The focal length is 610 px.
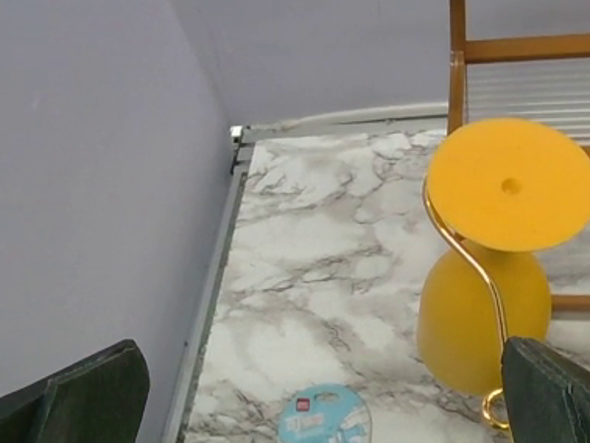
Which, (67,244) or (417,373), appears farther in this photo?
(417,373)

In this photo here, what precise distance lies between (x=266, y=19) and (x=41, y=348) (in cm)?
41.3

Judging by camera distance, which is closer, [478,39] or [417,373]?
[417,373]

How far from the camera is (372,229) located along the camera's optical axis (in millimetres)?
629

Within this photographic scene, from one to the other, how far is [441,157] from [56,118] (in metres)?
0.313

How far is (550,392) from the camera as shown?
0.110 meters

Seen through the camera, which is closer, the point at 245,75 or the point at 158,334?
the point at 158,334

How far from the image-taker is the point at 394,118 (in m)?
0.726

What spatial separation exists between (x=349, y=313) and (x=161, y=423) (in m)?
0.203

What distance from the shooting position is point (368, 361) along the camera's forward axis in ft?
1.767

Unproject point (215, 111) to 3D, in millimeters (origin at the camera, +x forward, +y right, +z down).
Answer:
(758, -93, -131)

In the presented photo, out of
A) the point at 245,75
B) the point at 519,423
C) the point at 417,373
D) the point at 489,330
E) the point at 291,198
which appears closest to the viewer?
the point at 519,423

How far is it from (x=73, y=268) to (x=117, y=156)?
0.384 feet

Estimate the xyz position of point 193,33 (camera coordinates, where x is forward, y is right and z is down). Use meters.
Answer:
(0.700, -0.109, -0.205)

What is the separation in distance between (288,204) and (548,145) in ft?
1.388

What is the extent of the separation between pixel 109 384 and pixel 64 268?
1.193 feet

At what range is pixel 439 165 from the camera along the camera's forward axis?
0.921 feet

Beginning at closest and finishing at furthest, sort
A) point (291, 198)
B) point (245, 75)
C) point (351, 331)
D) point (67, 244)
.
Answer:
point (67, 244) < point (351, 331) < point (291, 198) < point (245, 75)

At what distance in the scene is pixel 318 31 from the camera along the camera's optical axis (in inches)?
26.58

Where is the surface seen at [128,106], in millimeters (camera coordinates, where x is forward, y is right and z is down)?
(569, -147, -101)

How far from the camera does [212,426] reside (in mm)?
539

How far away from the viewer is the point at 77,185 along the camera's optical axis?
48.9 cm

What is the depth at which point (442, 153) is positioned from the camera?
28.5 centimetres
